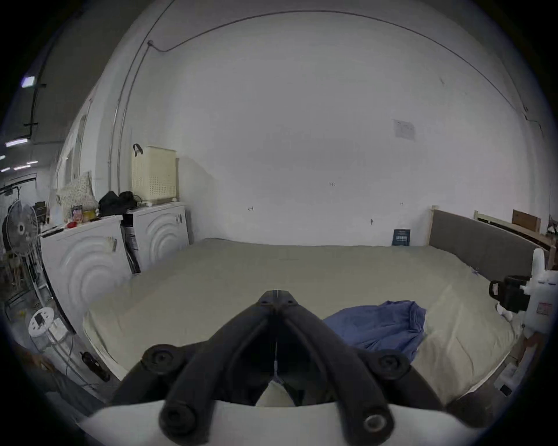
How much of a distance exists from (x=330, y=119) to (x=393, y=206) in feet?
2.79

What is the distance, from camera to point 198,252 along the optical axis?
1.06 meters

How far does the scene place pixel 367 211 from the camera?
1.17 meters

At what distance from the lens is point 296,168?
120.2cm

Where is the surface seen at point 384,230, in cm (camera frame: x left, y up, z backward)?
(-85.5, -5.7, -117.3)

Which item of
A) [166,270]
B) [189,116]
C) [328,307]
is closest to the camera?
[328,307]

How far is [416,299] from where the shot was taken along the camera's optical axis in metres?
0.48

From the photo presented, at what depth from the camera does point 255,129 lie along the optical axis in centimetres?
118.6

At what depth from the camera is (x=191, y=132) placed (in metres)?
1.27

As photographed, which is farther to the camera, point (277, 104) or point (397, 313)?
point (277, 104)

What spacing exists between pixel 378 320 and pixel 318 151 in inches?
44.50

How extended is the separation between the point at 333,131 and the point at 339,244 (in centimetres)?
89.4

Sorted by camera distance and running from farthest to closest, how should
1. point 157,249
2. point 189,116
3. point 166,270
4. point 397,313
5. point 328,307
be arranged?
1. point 189,116
2. point 157,249
3. point 166,270
4. point 328,307
5. point 397,313

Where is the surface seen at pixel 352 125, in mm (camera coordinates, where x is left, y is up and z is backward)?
(-569, 766, -1049)

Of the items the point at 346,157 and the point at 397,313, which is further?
the point at 346,157

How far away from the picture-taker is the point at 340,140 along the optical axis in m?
1.10

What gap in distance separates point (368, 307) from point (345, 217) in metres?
0.83

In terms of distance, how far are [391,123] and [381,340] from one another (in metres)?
1.45

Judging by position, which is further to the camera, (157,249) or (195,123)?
(195,123)

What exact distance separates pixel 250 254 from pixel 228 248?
0.22m

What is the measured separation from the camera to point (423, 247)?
101.2cm

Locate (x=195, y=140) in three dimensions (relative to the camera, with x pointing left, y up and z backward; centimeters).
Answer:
(78.0, 77.2, -128.7)

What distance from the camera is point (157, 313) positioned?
0.44 m
